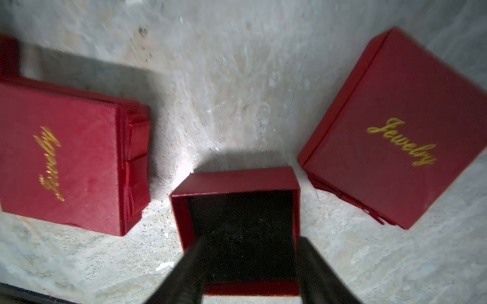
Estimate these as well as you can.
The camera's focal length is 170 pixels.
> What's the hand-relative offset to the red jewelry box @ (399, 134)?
right 8.9 centimetres, then up 5.0 centimetres, then forward 3.2 centimetres
